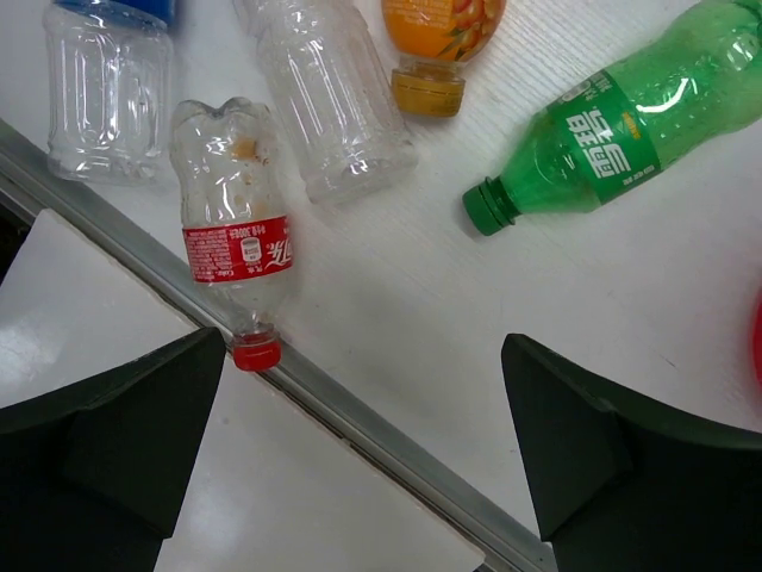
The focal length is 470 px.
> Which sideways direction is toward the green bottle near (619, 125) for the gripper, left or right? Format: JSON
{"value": "right"}
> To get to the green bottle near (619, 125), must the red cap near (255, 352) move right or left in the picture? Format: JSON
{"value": "right"}
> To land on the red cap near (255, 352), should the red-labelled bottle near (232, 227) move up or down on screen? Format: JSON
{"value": "down"}
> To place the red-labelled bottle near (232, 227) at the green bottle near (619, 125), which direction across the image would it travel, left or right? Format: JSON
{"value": "right"}
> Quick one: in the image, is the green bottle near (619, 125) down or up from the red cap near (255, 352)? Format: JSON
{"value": "up"}
